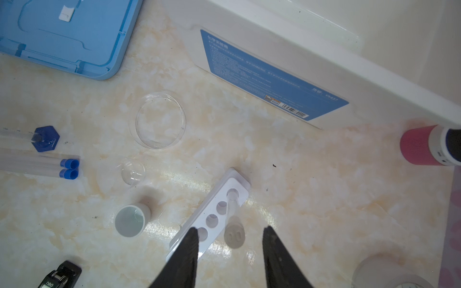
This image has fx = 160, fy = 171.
1. The small blue-based cylinder near (45, 138) gets reached by a sideways scan starting at the image centre if the scan goes which way, left or right?
Left.
2. False or true: from the camera, it is false that the pale cap near (234, 235) is right of the small blue-based cylinder near (45, 138)?
False.
3. If the camera may only move in a straight line, which of the pale cap near (234, 235) or the small blue-based cylinder near (45, 138) is the longer trip to bump?
The small blue-based cylinder.
4. Reading the photo as a north-up map, which of the small blue-based cylinder near (45, 138) or the pale cap near (234, 235) would you reach first when walking in from its southern edge?
The pale cap.
